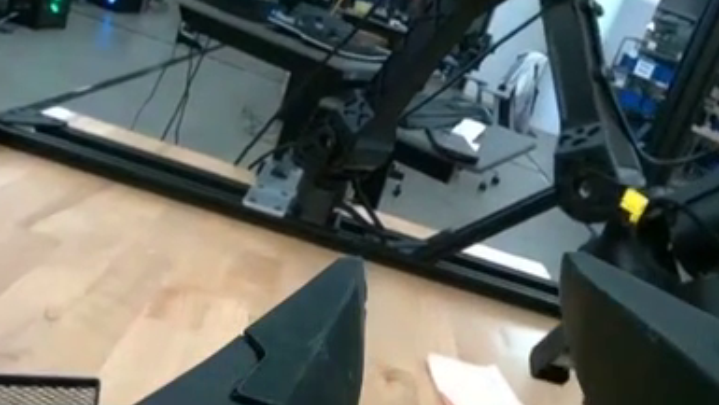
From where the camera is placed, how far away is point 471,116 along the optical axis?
146.5 cm

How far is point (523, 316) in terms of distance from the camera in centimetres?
72.5

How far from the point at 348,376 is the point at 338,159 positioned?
0.615 meters

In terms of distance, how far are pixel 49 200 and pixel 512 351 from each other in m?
0.496

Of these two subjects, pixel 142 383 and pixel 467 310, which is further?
pixel 467 310

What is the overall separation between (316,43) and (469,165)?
0.415 metres

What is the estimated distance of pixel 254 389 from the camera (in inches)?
2.51

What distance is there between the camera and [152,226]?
641mm

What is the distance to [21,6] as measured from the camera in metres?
4.418

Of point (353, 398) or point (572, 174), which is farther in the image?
point (572, 174)

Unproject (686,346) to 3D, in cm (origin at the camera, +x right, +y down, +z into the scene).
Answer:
(3.8, 1.7, 6.8)

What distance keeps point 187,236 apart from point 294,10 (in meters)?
0.871

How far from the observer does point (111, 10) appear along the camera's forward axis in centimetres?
549.3

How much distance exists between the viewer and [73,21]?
202.69 inches

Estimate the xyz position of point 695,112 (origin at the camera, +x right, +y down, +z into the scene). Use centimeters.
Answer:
(38.4, -10.2, 65.9)

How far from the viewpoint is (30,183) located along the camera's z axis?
637mm

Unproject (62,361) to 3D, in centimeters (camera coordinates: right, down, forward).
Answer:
(-19.9, 10.6, 42.6)

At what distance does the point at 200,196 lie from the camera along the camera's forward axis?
71.6 centimetres

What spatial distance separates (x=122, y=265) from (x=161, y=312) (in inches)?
2.87

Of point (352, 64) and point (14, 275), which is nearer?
point (14, 275)

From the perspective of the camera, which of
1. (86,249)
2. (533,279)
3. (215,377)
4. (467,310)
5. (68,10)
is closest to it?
(215,377)

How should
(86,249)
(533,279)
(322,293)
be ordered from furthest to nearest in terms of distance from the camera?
(533,279)
(86,249)
(322,293)

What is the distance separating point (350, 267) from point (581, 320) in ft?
0.124
